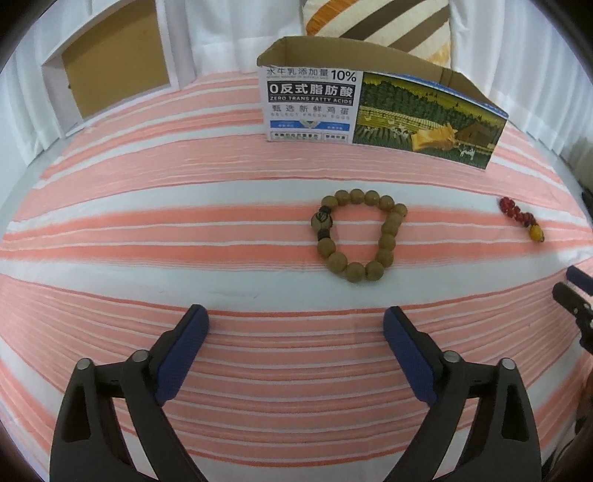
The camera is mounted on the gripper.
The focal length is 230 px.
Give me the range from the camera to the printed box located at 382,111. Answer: The printed box located at 382,111 sits about 17.4 cm away.
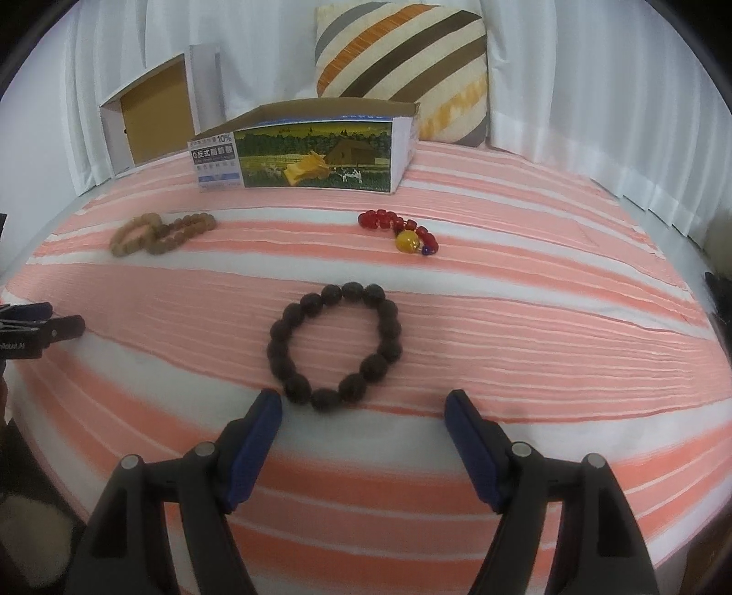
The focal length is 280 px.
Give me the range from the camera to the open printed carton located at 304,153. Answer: The open printed carton located at 304,153 sits about 26.0 cm away.
